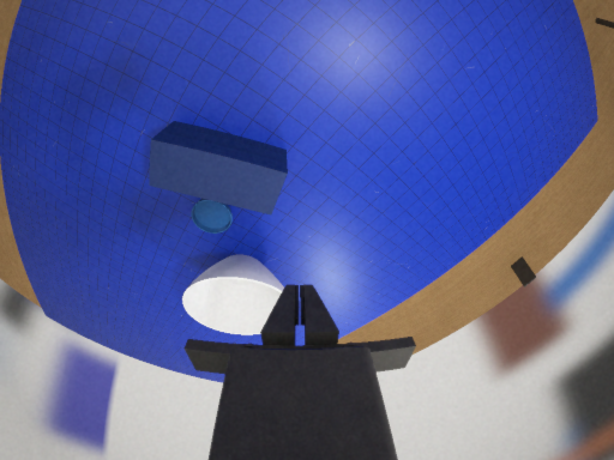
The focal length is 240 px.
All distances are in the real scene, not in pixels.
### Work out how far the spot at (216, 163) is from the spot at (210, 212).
approximately 120 mm

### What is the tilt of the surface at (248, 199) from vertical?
approximately 90 deg

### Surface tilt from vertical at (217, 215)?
approximately 90 deg

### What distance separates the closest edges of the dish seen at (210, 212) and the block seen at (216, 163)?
approximately 36 mm

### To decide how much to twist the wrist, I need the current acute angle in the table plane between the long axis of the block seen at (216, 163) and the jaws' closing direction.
approximately 21 deg

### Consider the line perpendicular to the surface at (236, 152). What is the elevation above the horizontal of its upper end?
approximately 0 deg

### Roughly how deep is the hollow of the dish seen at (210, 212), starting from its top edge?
approximately 7 mm

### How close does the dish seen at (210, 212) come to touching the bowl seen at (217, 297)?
approximately 41 mm

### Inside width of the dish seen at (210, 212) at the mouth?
approximately 54 mm

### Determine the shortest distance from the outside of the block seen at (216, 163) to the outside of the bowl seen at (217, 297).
approximately 88 mm

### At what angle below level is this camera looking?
approximately 48 deg

